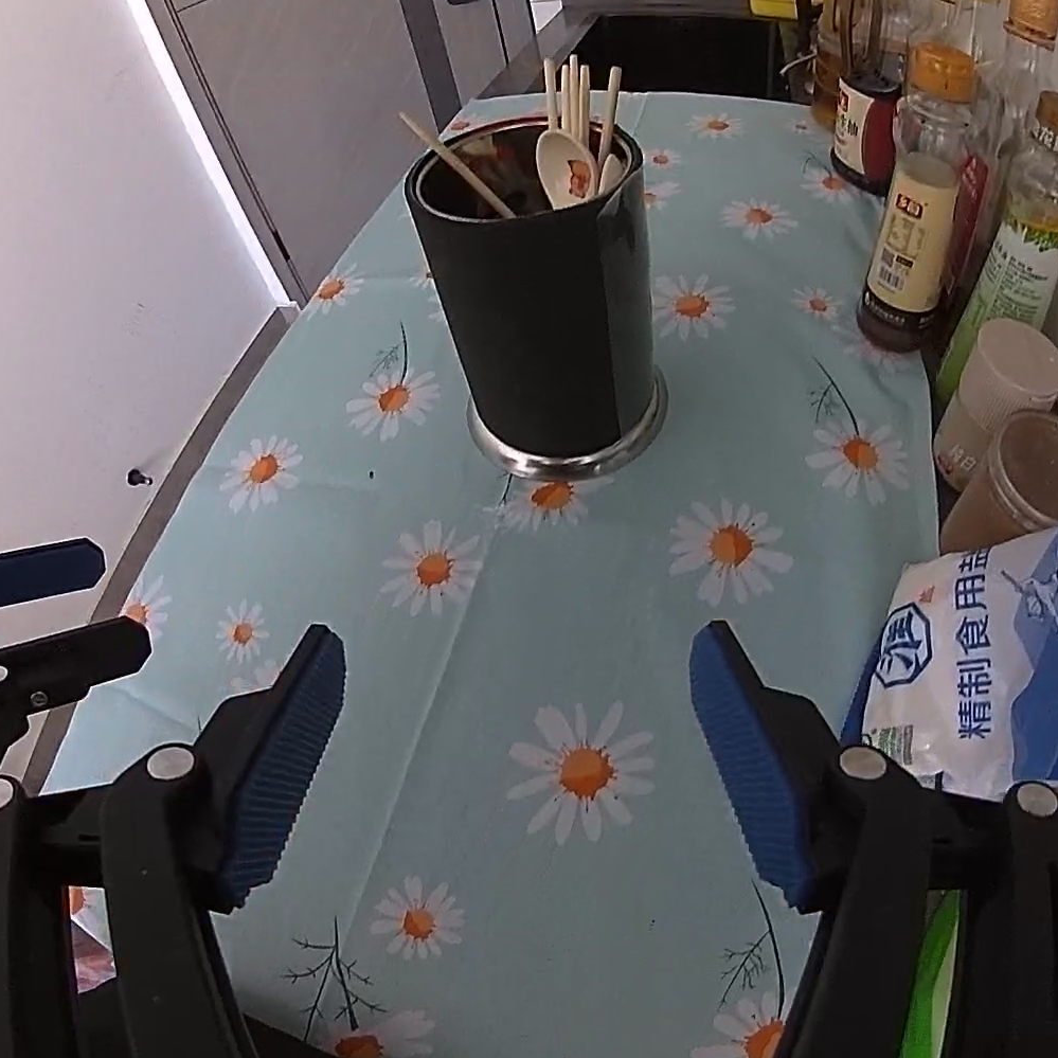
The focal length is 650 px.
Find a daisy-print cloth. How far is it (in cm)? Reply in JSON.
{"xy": [517, 907], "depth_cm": 23.5}
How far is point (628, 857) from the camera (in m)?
0.241
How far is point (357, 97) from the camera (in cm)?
128.2
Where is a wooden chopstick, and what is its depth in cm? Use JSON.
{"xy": [446, 156], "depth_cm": 28.8}
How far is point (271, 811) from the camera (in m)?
0.079
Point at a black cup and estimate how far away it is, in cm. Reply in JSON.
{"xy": [547, 294], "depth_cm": 26.7}
